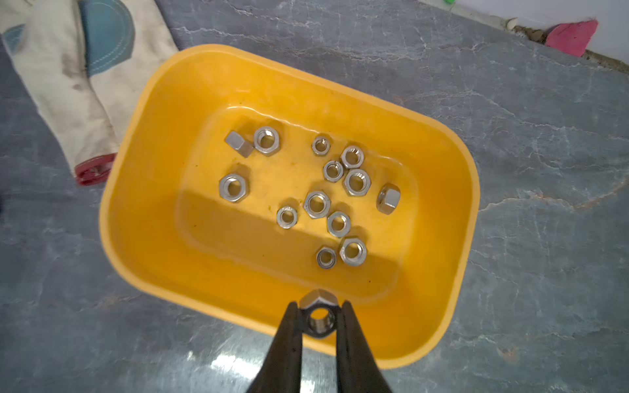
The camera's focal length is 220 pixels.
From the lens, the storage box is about 16 centimetres away.
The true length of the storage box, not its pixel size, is 25 centimetres.
